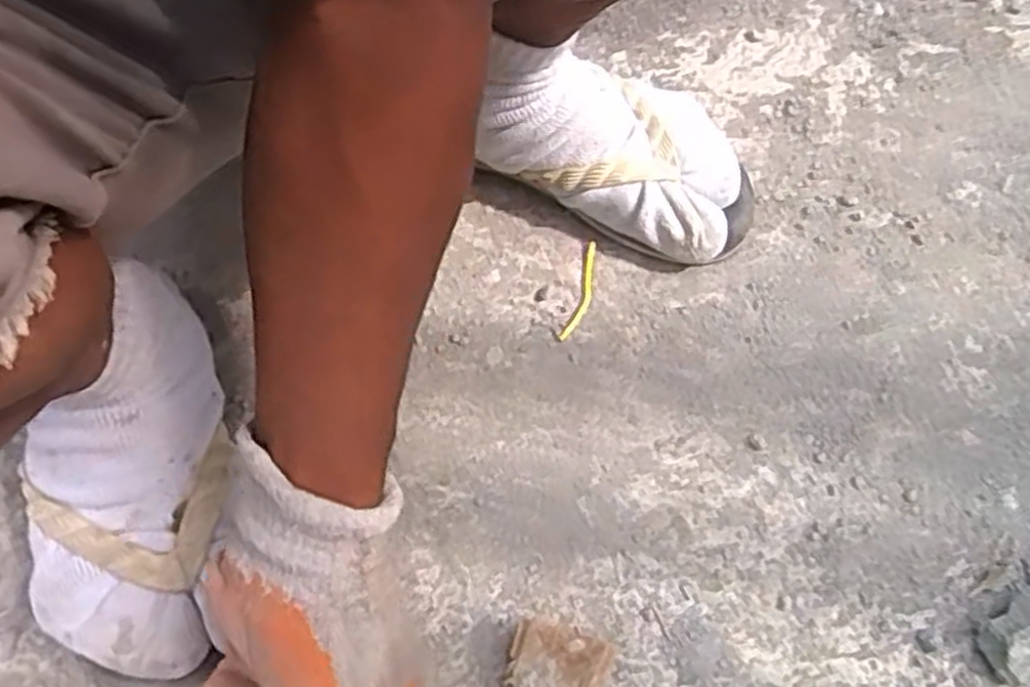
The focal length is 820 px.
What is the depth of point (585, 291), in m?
0.499
